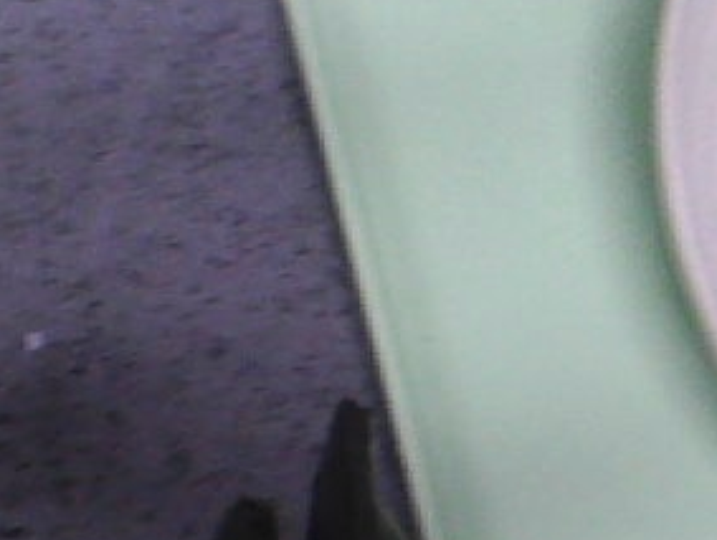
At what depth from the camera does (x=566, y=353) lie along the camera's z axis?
0.905 feet

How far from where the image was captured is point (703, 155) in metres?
0.29

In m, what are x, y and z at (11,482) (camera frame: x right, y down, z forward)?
(-0.070, 0.043, 0.247)

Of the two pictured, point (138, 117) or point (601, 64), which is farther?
point (601, 64)

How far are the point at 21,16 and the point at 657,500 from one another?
17.4 centimetres

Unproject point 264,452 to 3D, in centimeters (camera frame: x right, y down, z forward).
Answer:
(-2.0, 3.8, 25.9)

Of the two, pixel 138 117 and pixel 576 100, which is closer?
pixel 138 117

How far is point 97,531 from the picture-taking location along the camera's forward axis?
24.8 cm

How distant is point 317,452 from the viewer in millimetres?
261

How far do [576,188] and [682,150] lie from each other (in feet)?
0.08

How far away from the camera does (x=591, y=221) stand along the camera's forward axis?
28.4 centimetres

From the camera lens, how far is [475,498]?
0.26 metres

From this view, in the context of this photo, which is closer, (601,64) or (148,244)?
(148,244)

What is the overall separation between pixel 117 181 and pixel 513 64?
9.4cm

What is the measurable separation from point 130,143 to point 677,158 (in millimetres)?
119

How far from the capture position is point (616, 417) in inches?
10.83

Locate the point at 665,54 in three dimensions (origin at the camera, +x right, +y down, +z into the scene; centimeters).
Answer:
(6.6, -4.6, 27.1)

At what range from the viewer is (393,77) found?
0.28 m

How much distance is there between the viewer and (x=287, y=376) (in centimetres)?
26.4

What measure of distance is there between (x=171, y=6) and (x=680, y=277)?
5.12 inches

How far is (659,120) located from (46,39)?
5.25 inches
